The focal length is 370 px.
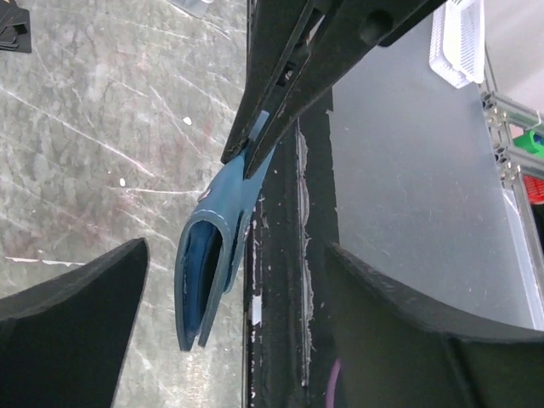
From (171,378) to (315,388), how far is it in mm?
153

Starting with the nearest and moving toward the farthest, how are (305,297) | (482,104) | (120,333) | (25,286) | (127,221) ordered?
(120,333) → (25,286) → (127,221) → (305,297) → (482,104)

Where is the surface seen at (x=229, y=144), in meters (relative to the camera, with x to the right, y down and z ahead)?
(-0.017, -0.024, 0.146)

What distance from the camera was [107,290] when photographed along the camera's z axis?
4.14 inches

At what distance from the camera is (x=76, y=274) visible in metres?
0.10

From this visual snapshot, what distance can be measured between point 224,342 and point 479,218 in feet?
1.60

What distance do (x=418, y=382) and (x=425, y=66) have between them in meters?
0.73

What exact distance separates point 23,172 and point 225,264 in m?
0.28

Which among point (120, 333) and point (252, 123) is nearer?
point (120, 333)

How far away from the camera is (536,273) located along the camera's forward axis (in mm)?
661

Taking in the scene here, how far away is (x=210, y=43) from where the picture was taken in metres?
0.47

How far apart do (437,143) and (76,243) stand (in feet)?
1.87

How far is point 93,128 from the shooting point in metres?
0.36

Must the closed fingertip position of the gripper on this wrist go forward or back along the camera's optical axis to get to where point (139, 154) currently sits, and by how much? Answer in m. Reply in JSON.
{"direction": "forward", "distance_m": 0.225}

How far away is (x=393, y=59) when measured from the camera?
649 mm

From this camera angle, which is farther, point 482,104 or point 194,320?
point 482,104

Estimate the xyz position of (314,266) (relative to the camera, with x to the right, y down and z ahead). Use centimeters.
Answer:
(4.8, 7.3, 43.1)

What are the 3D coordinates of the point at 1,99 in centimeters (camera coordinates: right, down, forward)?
(-25.2, -9.8, 32.3)

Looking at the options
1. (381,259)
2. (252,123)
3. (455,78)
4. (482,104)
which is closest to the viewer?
(252,123)

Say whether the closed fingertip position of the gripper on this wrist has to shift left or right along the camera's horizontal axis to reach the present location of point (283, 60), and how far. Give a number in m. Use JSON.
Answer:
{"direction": "right", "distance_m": 0.020}

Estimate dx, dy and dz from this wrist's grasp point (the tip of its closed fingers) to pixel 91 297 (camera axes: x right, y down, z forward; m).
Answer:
(-0.032, 0.007, -0.054)

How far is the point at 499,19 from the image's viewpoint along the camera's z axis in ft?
3.81

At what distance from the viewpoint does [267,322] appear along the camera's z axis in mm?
386

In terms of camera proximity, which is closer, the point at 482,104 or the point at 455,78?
the point at 455,78

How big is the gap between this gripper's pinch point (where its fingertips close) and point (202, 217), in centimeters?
3.5

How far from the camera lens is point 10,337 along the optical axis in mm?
61

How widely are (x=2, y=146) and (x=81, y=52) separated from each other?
0.13m
